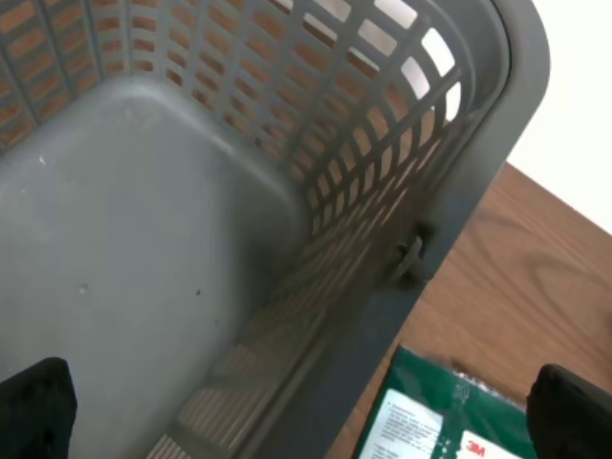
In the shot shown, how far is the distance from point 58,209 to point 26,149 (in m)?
0.058

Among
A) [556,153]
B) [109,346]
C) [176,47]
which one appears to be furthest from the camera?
[556,153]

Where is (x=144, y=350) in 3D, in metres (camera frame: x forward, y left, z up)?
(0.389, 0.127, -0.095)

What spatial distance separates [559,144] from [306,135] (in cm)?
29.3

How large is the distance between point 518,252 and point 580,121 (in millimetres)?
146

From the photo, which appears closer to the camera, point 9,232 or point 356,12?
point 356,12

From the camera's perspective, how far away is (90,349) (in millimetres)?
379

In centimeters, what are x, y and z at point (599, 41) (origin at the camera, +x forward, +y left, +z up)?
(42.1, -25.5, 16.3)

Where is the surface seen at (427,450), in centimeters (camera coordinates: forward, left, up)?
(40.1, -9.8, -17.9)

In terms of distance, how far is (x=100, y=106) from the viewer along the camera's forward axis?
442 mm

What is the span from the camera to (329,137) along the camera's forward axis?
1.263 ft

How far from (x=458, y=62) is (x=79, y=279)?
32.2 cm

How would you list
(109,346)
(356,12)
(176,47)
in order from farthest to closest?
(176,47)
(109,346)
(356,12)

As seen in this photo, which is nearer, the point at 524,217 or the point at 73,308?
the point at 73,308

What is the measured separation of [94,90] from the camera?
0.434 m

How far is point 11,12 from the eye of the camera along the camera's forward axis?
0.998ft

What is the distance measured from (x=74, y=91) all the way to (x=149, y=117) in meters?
0.067

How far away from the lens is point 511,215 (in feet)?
1.785

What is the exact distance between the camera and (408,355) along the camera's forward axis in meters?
0.446

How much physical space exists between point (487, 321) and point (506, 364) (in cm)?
4.3

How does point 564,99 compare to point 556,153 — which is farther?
point 556,153

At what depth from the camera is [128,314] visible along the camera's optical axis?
1.294 feet

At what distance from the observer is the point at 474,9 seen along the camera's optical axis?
238mm
